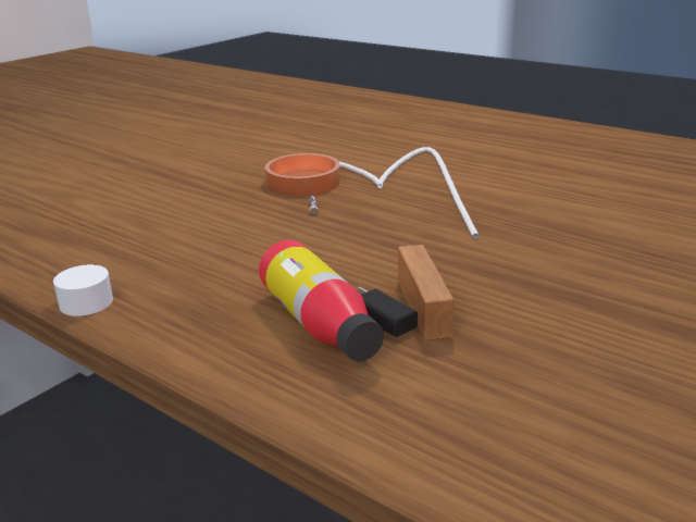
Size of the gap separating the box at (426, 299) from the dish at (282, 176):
21.6 cm
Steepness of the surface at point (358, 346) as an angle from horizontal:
90 deg
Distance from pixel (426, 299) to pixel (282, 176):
32.1 cm
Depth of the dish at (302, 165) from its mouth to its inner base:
1.8 cm
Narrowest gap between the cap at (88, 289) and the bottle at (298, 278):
12.2 cm
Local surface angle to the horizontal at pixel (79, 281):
0 deg
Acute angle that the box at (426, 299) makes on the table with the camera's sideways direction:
82 deg
